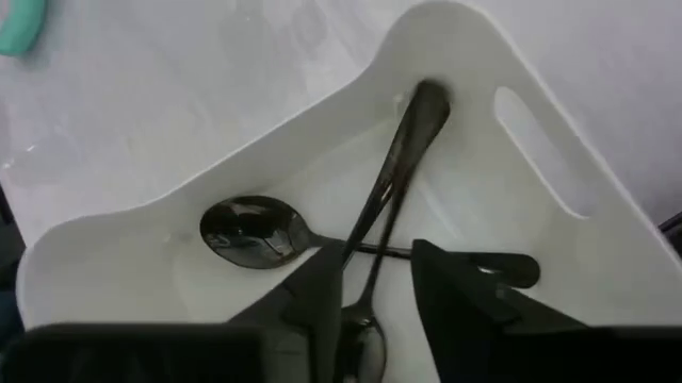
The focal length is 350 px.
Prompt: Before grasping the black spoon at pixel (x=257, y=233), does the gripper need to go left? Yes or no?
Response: yes

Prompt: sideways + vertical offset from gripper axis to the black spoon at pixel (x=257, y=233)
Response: 53 millimeters left / 23 millimeters down

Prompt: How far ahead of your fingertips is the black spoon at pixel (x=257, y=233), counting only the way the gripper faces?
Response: approx. 57 millimeters

